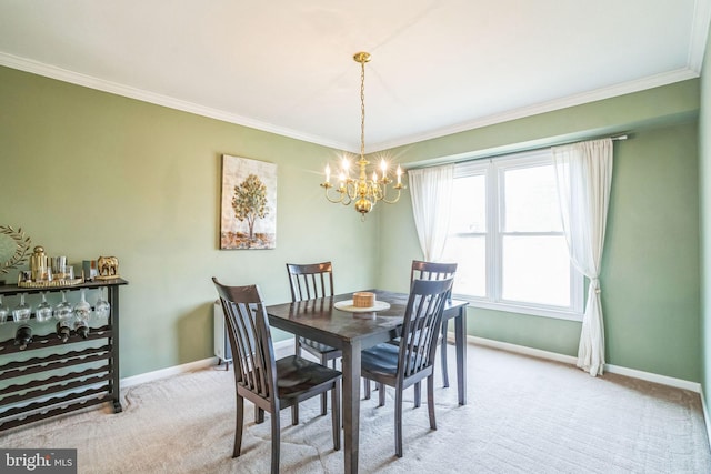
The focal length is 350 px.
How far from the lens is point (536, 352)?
377 cm

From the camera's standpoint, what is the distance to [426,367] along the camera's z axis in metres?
2.33

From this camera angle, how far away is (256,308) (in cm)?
180

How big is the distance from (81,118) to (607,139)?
4594 mm

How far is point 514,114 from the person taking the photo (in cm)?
358

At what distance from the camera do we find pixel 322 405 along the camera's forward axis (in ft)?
8.32

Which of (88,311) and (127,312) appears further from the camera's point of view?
(127,312)

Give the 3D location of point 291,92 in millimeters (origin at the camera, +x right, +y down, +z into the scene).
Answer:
(-574, -1297, 3137)

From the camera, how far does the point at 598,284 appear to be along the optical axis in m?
3.33

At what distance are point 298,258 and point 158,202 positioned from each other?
1.65m

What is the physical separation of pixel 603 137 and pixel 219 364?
14.4 ft

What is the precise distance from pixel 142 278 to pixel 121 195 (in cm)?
74

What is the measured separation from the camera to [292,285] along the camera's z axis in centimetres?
309

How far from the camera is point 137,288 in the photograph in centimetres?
307

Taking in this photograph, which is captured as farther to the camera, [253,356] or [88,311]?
[88,311]

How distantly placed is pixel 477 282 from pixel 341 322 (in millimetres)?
2669

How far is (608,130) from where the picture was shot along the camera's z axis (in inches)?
125

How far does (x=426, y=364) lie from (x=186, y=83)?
2.92m

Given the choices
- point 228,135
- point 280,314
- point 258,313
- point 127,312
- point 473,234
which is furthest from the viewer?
point 473,234

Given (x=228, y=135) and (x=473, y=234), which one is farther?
(x=473, y=234)

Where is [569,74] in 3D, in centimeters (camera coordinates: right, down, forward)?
(171, -130, 279)

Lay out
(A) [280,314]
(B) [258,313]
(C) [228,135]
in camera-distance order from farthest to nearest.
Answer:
1. (C) [228,135]
2. (A) [280,314]
3. (B) [258,313]

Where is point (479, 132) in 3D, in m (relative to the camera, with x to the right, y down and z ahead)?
(1.38, -1.17, 3.90)
